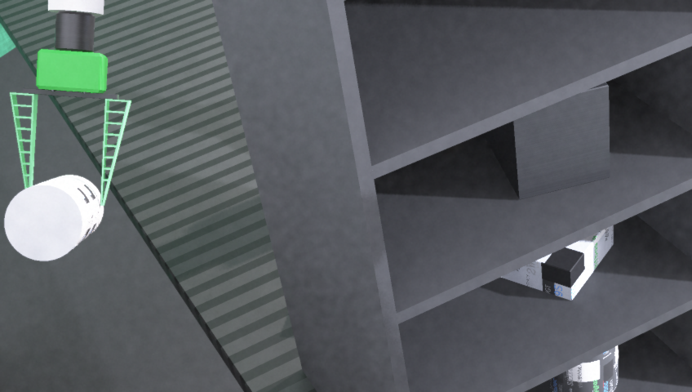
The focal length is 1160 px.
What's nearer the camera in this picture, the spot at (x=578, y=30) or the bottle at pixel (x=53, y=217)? spot at (x=578, y=30)
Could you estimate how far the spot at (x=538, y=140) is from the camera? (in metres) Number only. 0.984
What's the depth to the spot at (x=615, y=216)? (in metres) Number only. 0.987
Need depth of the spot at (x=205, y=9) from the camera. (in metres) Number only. 2.077
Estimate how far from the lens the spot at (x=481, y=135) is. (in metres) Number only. 1.105
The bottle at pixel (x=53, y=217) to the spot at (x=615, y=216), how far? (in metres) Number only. 0.545
